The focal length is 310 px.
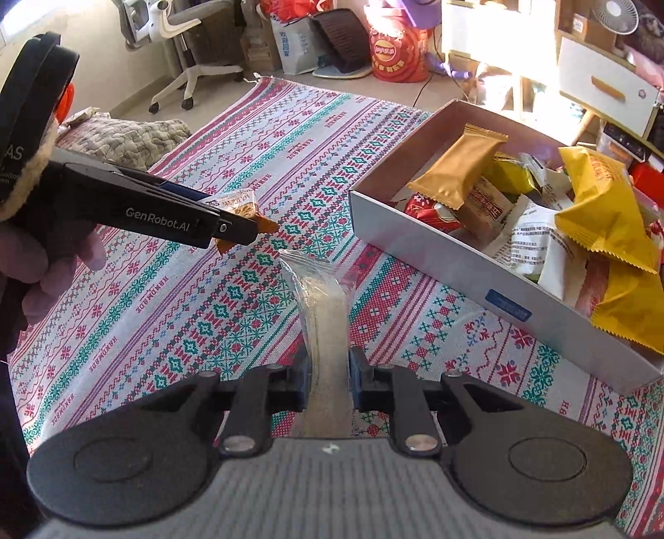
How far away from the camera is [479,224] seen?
0.659 feet

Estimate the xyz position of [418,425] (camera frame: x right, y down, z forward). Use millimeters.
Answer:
(20, 32, 63)

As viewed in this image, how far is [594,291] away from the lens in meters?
0.151

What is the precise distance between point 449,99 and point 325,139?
0.935 meters

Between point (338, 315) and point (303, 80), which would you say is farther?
point (303, 80)

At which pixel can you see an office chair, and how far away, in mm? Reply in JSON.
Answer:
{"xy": [187, 56], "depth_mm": 1255}

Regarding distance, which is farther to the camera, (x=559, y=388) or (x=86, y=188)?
(x=559, y=388)

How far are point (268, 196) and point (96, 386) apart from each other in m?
0.232

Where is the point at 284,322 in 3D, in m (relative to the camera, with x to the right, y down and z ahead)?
(-0.031, 0.028, 0.209)

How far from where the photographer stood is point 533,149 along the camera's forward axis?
247 millimetres

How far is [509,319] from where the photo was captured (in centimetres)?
17.9

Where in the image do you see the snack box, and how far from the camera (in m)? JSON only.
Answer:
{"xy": [477, 270], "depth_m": 0.169}

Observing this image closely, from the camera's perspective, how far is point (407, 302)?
20.5cm

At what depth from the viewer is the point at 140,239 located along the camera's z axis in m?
0.277

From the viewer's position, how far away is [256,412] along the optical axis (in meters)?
0.068

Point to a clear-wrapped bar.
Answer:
(326,324)

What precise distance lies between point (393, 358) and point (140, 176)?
0.709 ft

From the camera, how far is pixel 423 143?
10.03 inches

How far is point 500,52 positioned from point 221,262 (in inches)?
42.85
